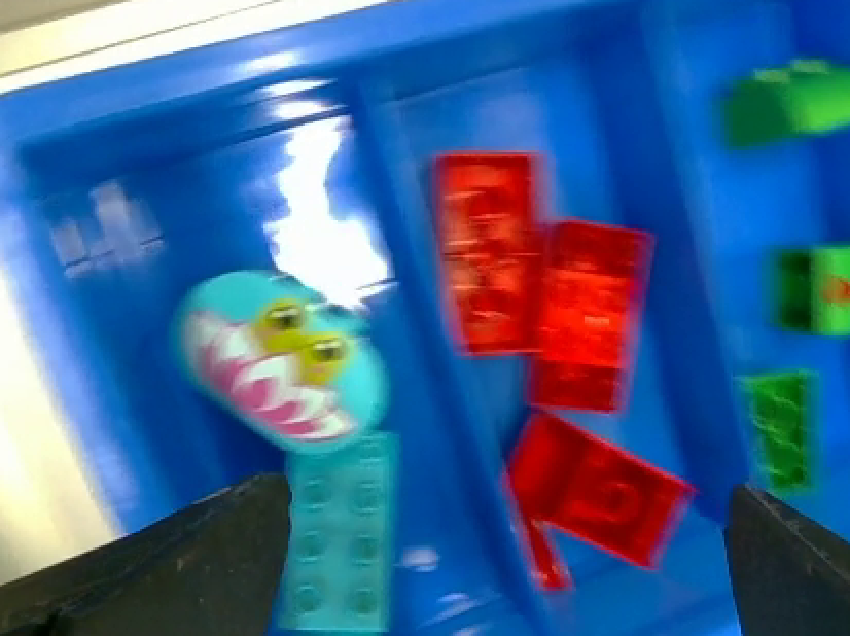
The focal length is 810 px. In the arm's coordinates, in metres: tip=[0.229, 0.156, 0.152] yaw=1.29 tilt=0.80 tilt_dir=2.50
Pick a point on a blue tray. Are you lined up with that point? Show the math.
Blue tray: pixel (130, 184)
Spot straight below the gripper: (383, 404)
Offset right in the image ≈ -0.074 m
Offset up in the image ≈ 0.069 m
Image right, in the arm's axes = (cos(yaw), sin(yaw)) = (cos(1.29), sin(1.29)) = (0.277, 0.961)
Image up, in the arm's axes = (-sin(yaw), cos(yaw)) = (-0.961, 0.277)
Move = offset right × image right + offset up × image up = -0.074 × (0.277, 0.961) + 0.069 × (-0.961, 0.277) = (-0.087, -0.052) m
Goal = tip + move = (0.229, 0.156) + (-0.087, -0.052) = (0.142, 0.104) m
Length of the move = √((-0.087)² + (-0.052)²) = 0.101 m
Lined up (within 0.02 m)? 0.101 ≥ 0.02, so no
